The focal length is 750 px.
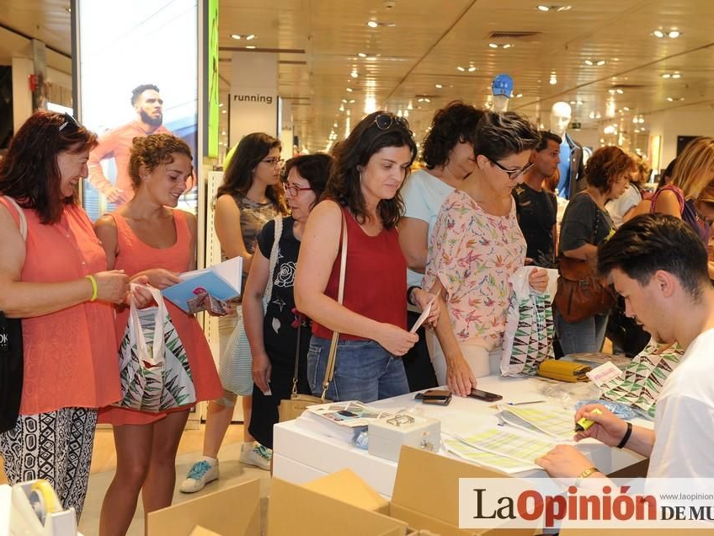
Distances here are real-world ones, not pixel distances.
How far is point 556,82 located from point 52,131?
13516 millimetres

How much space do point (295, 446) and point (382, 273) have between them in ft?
2.13

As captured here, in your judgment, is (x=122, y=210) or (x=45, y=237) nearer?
(x=45, y=237)

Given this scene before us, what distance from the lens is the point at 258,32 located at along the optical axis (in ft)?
33.5

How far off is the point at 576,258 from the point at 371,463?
266 centimetres

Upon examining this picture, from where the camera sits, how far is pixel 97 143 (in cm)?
248

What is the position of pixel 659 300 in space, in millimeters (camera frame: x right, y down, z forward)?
(634, 68, 1551)

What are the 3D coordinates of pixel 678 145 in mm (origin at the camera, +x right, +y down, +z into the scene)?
(8609, -3284, 19840)

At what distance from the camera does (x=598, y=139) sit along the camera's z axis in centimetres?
2439

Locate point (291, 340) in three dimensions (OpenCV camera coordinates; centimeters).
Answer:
(-26, 29, 299)

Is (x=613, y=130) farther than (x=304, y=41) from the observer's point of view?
Yes

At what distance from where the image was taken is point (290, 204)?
3.10 metres

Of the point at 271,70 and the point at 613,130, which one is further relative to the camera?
the point at 613,130

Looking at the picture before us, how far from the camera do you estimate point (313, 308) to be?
218cm

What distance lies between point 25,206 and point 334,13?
7.32 meters

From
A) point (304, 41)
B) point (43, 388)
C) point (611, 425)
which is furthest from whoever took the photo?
point (304, 41)

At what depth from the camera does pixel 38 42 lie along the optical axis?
11219mm

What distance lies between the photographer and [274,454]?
198cm

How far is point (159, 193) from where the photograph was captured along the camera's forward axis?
282 centimetres

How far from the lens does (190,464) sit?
14.0 feet

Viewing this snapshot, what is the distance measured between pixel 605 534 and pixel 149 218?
7.18 feet

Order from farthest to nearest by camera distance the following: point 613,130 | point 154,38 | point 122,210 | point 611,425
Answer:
1. point 613,130
2. point 154,38
3. point 122,210
4. point 611,425

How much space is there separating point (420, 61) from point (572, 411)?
11.2 m
